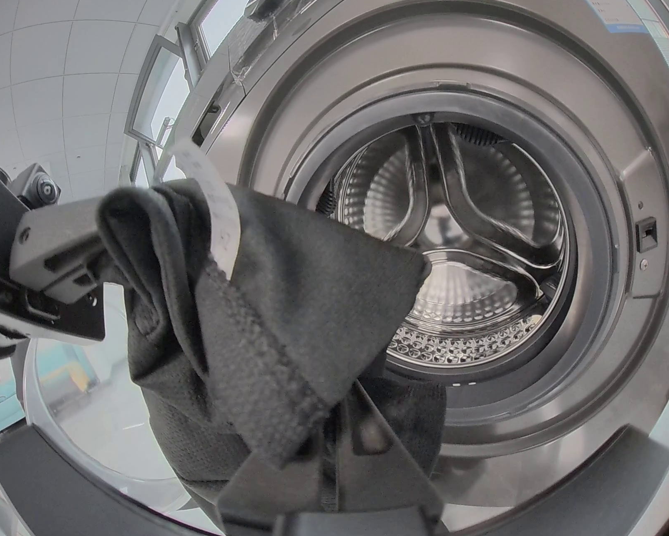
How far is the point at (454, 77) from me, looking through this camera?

About 0.10 meters.

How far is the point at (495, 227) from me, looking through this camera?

About 0.34 meters.

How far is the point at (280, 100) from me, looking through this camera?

About 0.17 meters.

